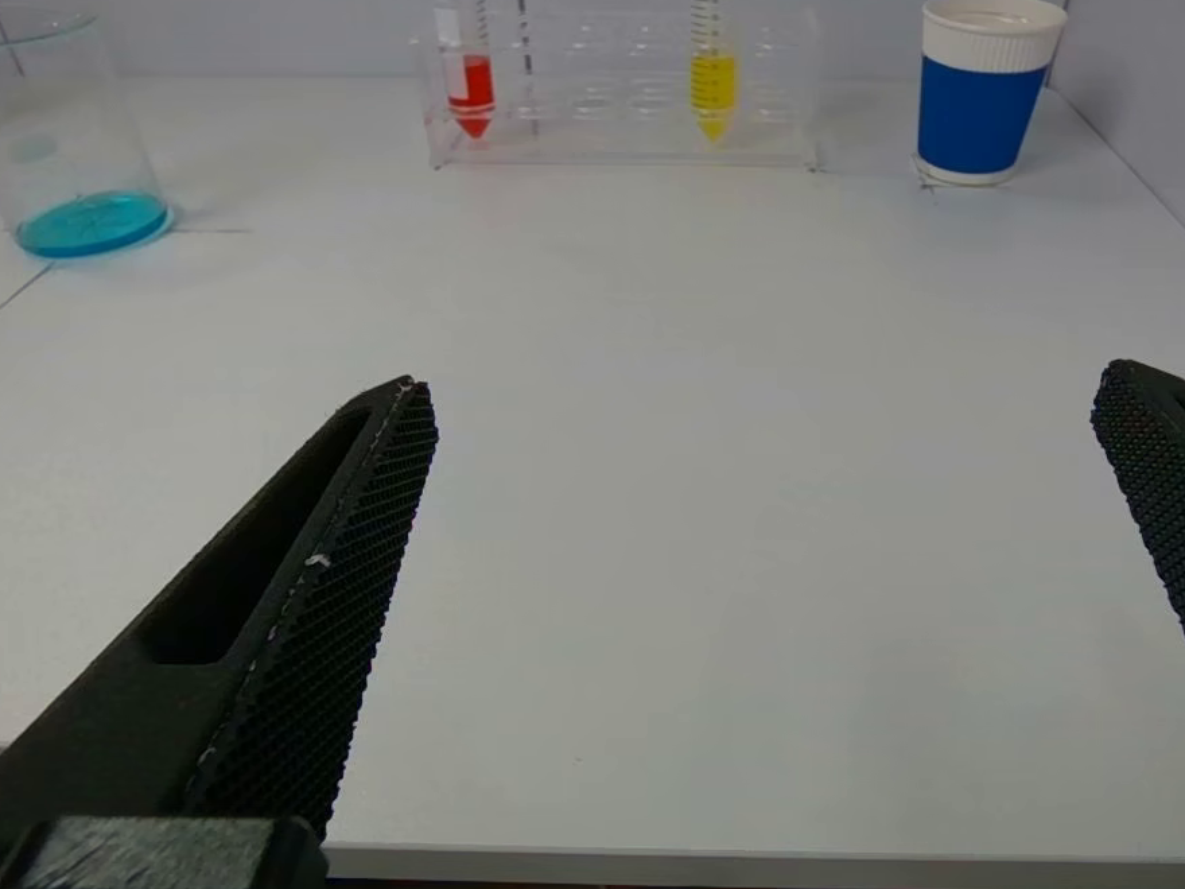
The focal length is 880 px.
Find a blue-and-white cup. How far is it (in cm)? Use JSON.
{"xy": [993, 33], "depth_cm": 45.5}
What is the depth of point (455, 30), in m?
0.497
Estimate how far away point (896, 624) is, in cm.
26.6
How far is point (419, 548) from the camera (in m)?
0.291
